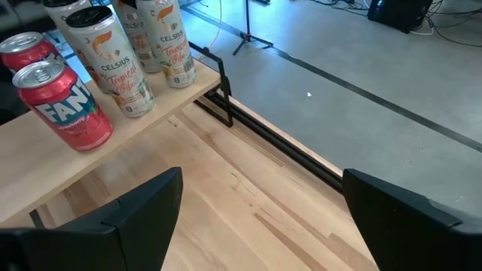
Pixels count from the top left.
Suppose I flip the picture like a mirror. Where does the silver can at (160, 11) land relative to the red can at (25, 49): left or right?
left
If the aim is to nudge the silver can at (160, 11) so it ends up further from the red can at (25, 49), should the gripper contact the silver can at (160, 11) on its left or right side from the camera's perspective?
left
